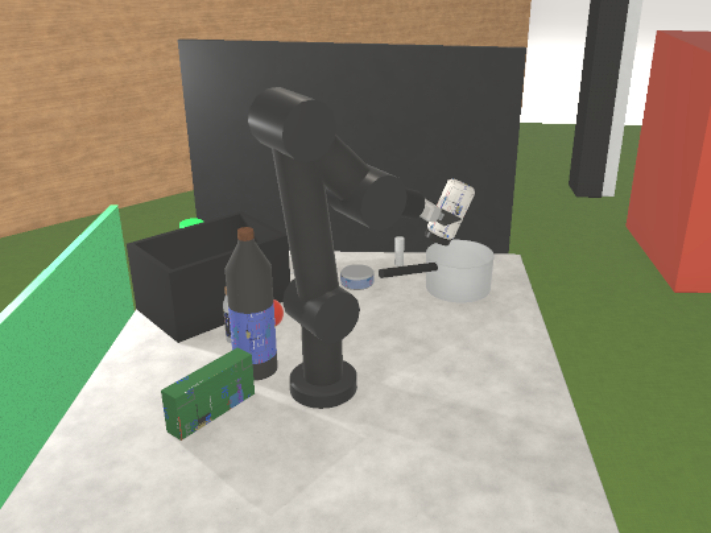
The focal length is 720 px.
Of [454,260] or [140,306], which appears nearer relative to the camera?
[140,306]

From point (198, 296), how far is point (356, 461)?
1.831ft

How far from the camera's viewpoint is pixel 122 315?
2.064 metres

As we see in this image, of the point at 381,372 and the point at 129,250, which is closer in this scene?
the point at 381,372

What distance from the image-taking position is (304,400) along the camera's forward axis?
1.384m

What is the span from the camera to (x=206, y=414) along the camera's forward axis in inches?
52.91

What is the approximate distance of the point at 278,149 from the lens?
1.160 metres

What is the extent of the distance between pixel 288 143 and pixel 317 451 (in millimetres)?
540

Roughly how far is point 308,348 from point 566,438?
0.505m

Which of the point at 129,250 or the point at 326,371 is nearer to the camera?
the point at 326,371

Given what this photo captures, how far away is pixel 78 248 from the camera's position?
177.7cm

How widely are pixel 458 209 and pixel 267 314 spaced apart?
0.435 metres

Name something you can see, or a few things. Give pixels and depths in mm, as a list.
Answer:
- pot (449, 277): 1724 mm
- box (207, 393): 1331 mm
- can (356, 277): 1799 mm
- bottle (252, 304): 1396 mm

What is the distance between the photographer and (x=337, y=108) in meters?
2.093

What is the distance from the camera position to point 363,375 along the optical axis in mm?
1481

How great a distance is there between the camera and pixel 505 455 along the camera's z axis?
1.252 m

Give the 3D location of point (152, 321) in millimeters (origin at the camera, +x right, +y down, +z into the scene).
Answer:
(-461, 124, 1686)

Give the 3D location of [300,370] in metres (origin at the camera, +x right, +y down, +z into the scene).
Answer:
(-0.109, 0.205, 1.442)
